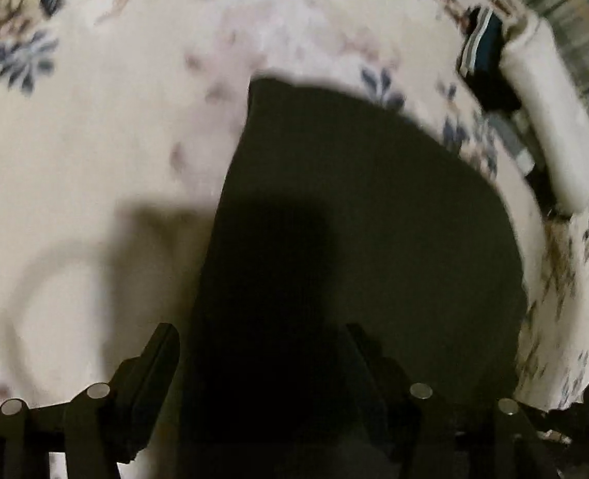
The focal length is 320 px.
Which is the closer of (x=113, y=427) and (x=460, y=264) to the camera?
(x=113, y=427)

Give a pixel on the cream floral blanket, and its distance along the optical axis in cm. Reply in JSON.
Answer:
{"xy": [48, 151], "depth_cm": 13.2}

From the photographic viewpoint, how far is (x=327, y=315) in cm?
15.4

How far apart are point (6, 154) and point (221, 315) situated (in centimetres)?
15.7

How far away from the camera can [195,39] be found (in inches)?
7.10

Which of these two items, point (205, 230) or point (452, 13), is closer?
point (205, 230)

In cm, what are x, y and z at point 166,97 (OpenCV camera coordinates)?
(-7.6, -8.8, 16.6)

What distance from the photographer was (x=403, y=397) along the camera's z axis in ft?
0.240

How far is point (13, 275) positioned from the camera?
0.374ft

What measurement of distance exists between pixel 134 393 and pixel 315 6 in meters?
0.312

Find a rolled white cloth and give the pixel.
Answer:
(550, 121)

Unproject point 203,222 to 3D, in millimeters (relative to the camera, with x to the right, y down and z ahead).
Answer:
(-49, -9, 165)

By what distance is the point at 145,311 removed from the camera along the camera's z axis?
144mm

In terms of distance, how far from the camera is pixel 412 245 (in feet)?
0.622

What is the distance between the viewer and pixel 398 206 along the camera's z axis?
0.622 ft

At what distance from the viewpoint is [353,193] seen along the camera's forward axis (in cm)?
17.6

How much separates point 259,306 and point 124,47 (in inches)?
7.38

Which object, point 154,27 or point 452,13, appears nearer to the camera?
point 154,27

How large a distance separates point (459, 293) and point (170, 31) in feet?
0.911

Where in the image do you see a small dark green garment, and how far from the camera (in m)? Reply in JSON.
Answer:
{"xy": [358, 224], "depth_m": 0.174}
